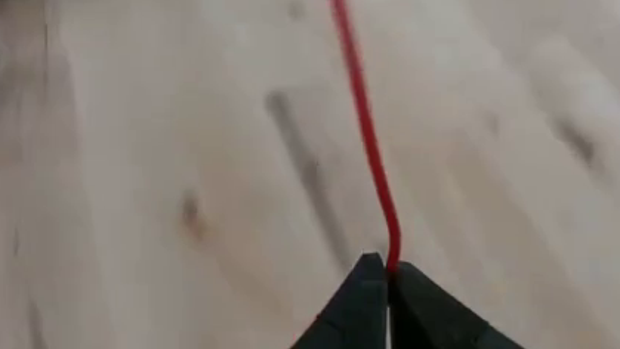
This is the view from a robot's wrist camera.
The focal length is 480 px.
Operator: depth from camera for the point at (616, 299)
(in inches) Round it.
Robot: Approx. 7 in.
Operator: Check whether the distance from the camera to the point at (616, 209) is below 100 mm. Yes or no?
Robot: No.
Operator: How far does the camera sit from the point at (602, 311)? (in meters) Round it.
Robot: Approx. 0.18 m.
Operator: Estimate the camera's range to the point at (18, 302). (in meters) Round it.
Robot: Approx. 0.20 m.
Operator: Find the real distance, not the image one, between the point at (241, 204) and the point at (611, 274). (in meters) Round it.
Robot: Approx. 0.16 m.
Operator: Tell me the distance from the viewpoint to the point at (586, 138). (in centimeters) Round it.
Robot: Approx. 23 cm.
